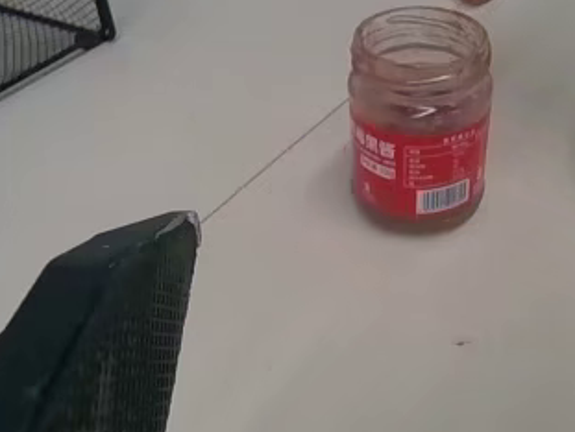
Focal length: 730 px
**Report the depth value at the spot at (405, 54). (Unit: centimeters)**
25.8 cm.

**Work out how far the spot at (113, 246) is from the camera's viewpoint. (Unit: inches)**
3.3 in.

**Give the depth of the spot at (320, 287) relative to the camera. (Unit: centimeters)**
28.3 cm.

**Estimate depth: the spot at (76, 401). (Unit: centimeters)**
6.7 cm.

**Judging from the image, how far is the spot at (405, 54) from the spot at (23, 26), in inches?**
12.0 in.

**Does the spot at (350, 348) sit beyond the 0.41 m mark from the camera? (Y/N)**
N.

